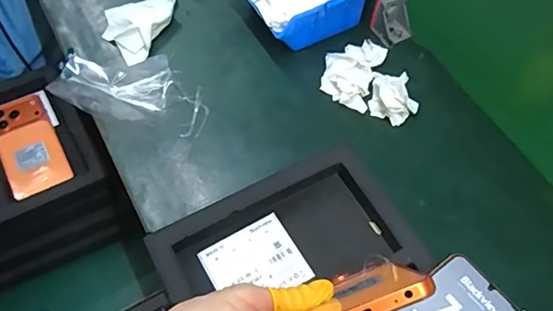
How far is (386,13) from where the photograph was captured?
57.2 cm

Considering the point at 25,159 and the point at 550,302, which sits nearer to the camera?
the point at 550,302

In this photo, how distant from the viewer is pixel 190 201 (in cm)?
45.5

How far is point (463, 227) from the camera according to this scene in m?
0.457

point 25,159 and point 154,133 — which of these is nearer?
point 154,133

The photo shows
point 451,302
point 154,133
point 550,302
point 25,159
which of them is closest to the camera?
point 451,302

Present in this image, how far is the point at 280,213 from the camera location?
444 mm

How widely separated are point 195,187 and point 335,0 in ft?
0.845

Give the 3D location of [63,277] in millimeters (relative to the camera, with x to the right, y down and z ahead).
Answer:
(-303, 174, 643)

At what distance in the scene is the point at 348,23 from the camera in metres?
0.574

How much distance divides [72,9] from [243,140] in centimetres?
28.7

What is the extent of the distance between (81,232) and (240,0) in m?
0.378

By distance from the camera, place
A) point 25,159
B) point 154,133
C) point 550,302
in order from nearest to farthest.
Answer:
point 550,302, point 154,133, point 25,159

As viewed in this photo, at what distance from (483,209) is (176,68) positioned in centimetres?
36.6

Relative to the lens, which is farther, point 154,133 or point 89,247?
point 89,247

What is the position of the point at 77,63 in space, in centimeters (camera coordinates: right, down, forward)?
(-22.9, -10.5, 53.1)

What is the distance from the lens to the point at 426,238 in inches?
17.04

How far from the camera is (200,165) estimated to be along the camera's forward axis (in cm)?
48.2

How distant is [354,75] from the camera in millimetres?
538

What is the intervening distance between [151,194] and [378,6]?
0.343 meters

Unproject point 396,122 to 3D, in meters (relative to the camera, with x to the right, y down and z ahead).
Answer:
(0.131, -0.035, 0.517)

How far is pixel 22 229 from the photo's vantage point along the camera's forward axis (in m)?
0.573
